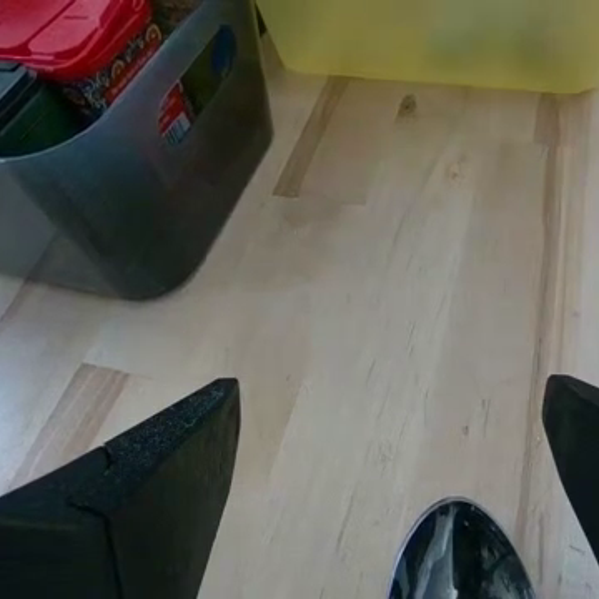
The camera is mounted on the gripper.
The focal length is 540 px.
Q: Is the red lid inside 30cm of the manipulator's finger tips?
A: Yes.
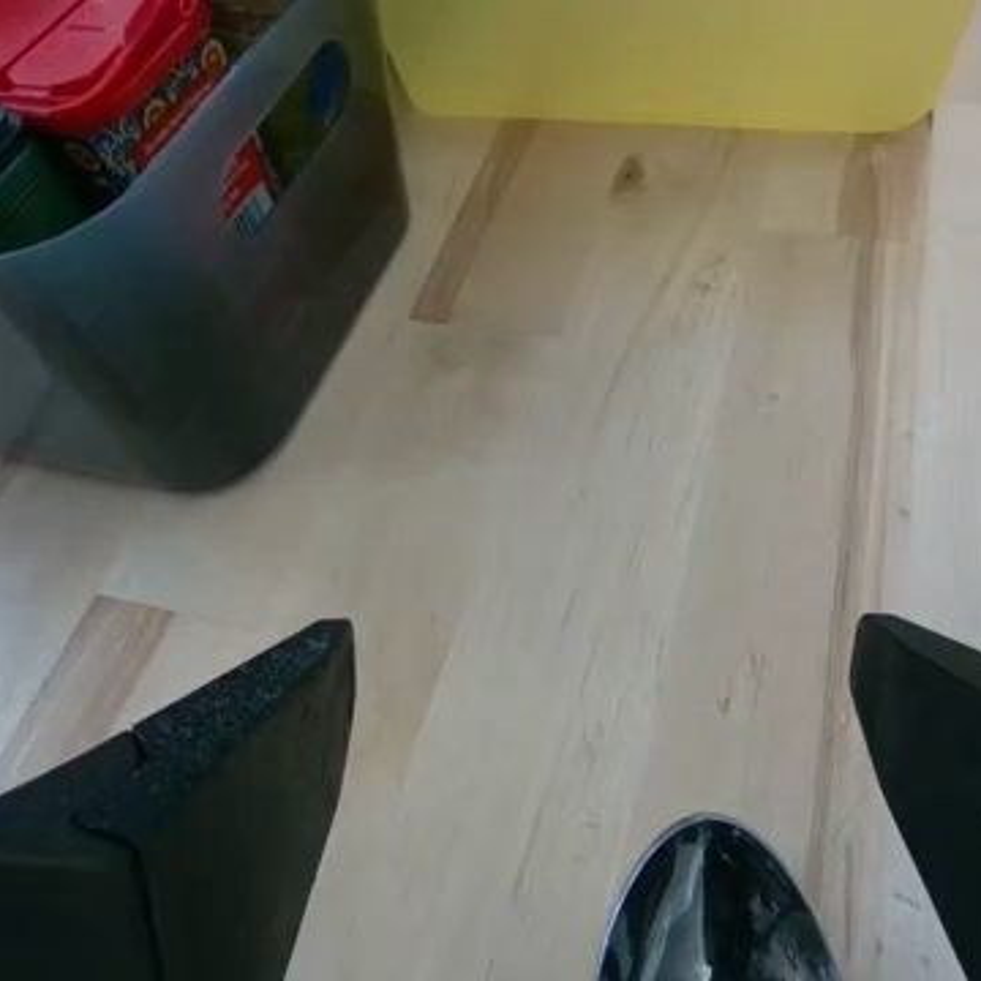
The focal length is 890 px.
Q: Is the bin at (115, 352) inside 5.9cm of the manipulator's finger tips?
A: No.
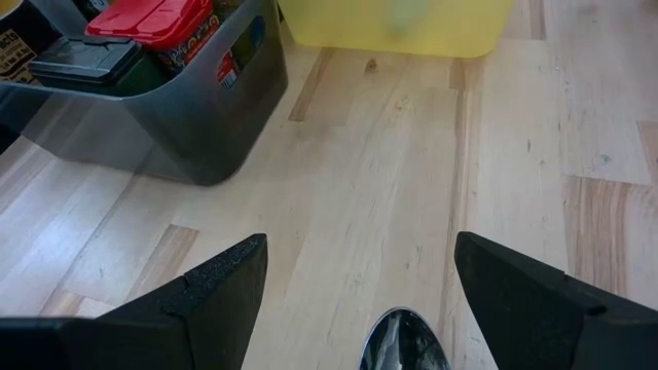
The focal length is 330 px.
Q: Is the red lid inside 30cm of the manipulator's finger tips?
A: Yes.
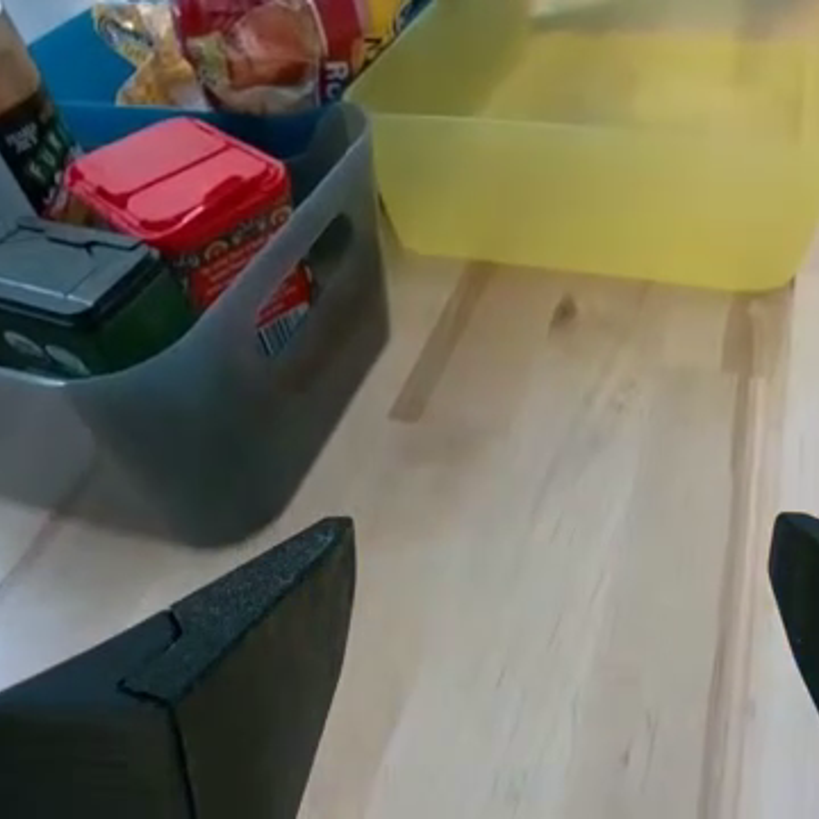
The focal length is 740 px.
Q: Is the grey bin at (164, 451) inside 30cm of the manipulator's finger tips?
A: Yes.
